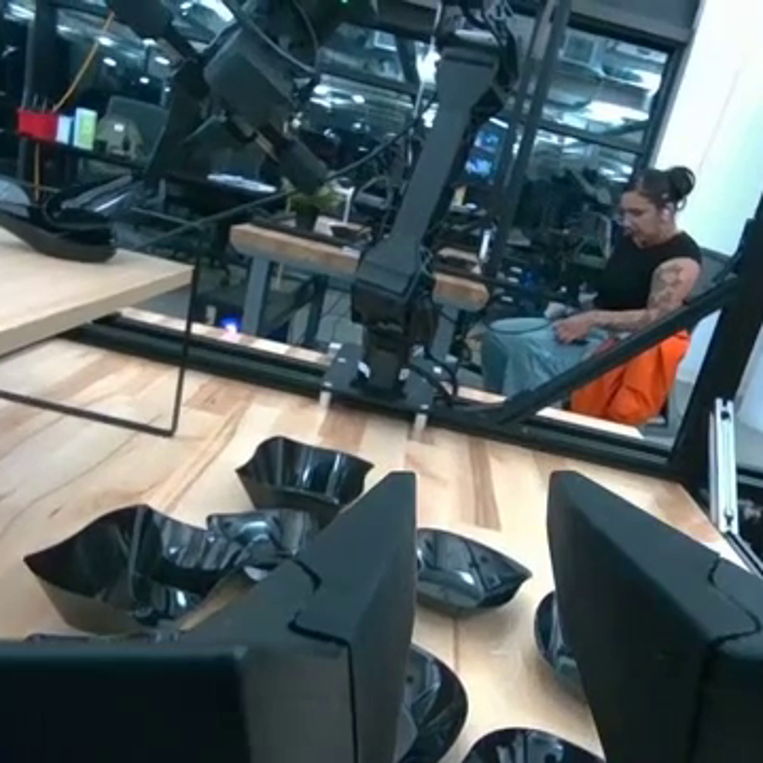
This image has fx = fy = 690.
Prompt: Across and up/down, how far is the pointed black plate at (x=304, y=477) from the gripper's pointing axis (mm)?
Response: 102 mm left, then 184 mm down

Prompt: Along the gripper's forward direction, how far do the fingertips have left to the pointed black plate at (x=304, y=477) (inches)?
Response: 14.4 in

